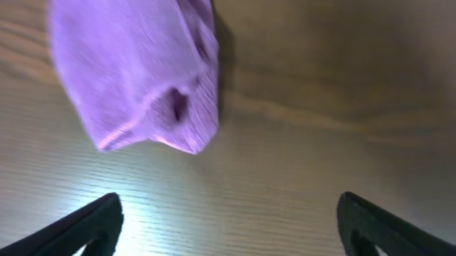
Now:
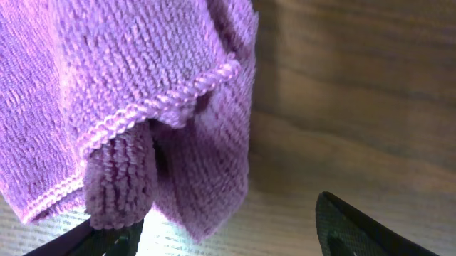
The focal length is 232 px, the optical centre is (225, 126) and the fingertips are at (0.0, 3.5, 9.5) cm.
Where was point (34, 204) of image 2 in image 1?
[109, 135]
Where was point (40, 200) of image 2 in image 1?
[112, 133]
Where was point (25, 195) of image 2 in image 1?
[104, 132]
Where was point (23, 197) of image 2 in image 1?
[103, 132]
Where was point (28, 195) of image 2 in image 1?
[106, 131]
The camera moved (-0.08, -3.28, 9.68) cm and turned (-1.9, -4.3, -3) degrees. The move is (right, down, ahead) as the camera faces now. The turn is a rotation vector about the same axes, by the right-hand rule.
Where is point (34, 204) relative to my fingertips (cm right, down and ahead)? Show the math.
Same point in image 1: (109, 135)
Lens distortion: small
Corrected for the turn = (109, 135) rotated by (1.9, 4.3, 3) degrees = (130, 122)
Parallax in x = 130 − 34 = 96 px
Pixels from centre = 130 − 225 = -95 px
Depth = (focal length × move right − pixels from centre × move ahead) ÷ parallax = (232 × (-0.08) − (-95) × 9.68) ÷ 96 = (-18.56 − (-919.6)) ÷ 96 = 901.04 ÷ 96 = 9.4 cm
Right of the camera ≈ -7.9 cm
Down from the camera ≈ 3.2 cm
Offset = (right, down, depth) − fingertips = (-7.9, 3.2, 9.4) − (0.0, 3.5, 9.5) = (-7.9, -0.3, -0.1) cm
Between the fingers? no
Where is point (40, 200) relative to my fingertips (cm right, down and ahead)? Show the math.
Same point in image 1: (112, 133)
Lens distortion: small
Corrected for the turn = (112, 133) rotated by (1.9, 4.3, 3) degrees = (133, 120)
Parallax in x = 133 − 40 = 93 px
Pixels from centre = 133 − 225 = -92 px
Depth = (focal length × move right − pixels from centre × move ahead) ÷ parallax = (232 × (-0.08) − (-92) × 9.68) ÷ 93 = (-18.56 − (-890.56)) ÷ 93 = 872 ÷ 93 = 9.4 cm
Right of the camera = (x − centre x) × depth ÷ focal length = (40 − 225) × 9.4 ÷ 232 = -7.5 cm
Down from the camera = (y − centre y) × depth ÷ focal length = (200 − 126) × 9.4 ÷ 232 = 3.0 cm
Offset = (right, down, depth) − fingertips = (-7.5, 3.0, 9.4) − (0.0, 3.5, 9.5) = (-7.5, -0.5, -0.1) cm
Between the fingers? no
